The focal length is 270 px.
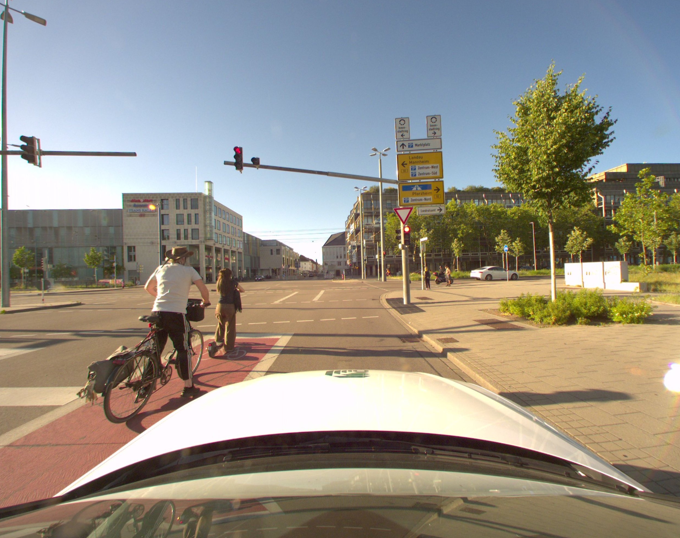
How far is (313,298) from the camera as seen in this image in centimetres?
1459

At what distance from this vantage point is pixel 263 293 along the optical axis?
18653 mm

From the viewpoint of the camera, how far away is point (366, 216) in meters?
67.1

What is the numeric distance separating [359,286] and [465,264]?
5871 centimetres

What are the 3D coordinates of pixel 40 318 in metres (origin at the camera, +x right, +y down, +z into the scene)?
(-10.50, 1.71, 9.46)

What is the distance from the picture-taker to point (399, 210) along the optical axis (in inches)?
443

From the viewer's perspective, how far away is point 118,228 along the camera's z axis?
201ft

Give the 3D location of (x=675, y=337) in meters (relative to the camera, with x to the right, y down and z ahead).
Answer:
(5.83, 1.18, 4.52)

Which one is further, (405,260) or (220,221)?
(220,221)

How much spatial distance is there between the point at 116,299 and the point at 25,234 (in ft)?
231

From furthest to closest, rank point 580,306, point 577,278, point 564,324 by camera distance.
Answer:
point 577,278
point 580,306
point 564,324

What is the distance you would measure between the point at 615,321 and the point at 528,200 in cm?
354

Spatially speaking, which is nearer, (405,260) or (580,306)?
(580,306)

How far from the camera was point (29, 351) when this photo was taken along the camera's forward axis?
5335mm

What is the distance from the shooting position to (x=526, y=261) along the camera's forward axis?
229 feet

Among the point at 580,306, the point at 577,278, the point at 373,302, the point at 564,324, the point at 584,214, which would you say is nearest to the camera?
the point at 564,324

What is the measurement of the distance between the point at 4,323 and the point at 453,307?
576 inches

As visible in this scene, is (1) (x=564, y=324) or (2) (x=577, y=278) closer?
(1) (x=564, y=324)

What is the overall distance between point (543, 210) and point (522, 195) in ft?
2.27

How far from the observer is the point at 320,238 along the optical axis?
113ft

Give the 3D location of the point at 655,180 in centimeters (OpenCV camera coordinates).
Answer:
(2039, -564, 1683)

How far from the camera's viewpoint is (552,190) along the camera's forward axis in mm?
7228

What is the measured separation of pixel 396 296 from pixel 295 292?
7.82 meters
